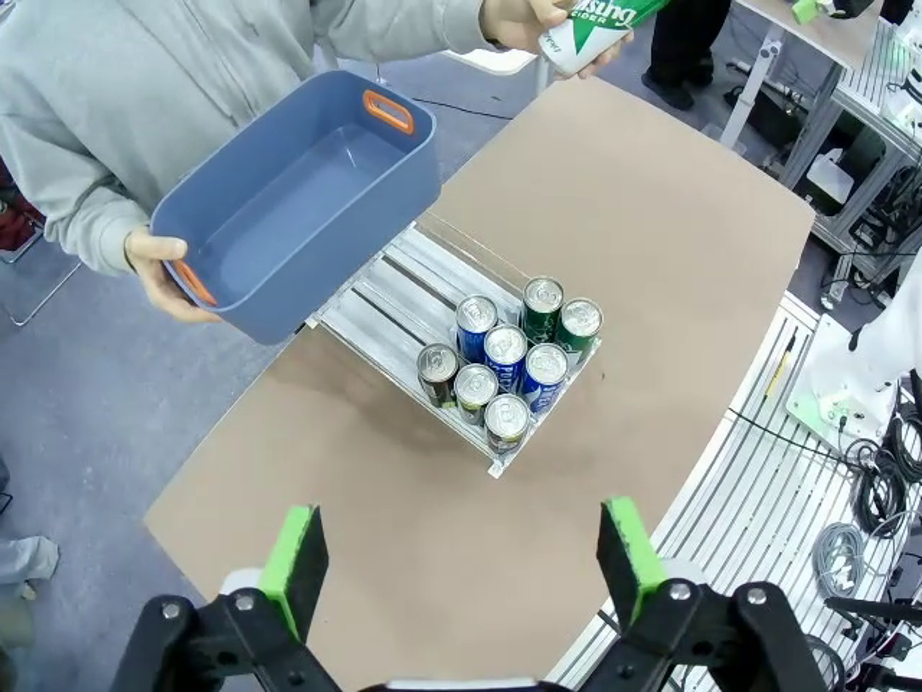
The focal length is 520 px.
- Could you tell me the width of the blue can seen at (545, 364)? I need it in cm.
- About 4.5 centimeters
